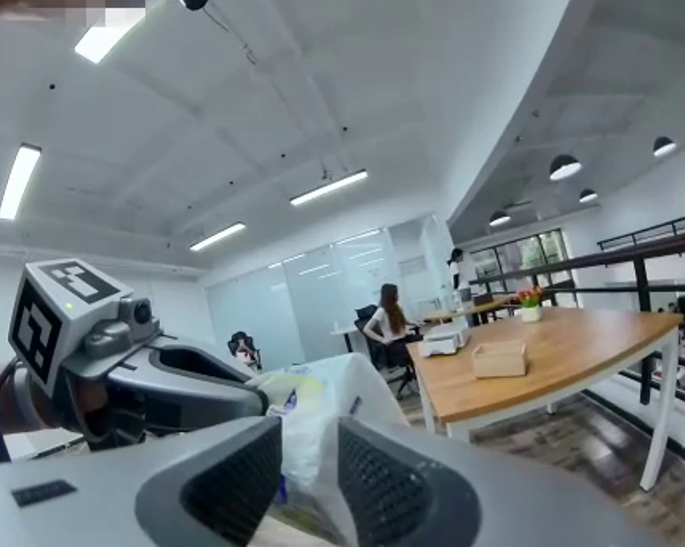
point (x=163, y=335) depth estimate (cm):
17
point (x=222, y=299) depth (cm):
503
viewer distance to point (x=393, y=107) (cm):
327
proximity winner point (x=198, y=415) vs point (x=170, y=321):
point (x=198, y=415)
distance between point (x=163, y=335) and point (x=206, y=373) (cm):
5
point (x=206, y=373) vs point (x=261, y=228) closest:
point (x=206, y=373)
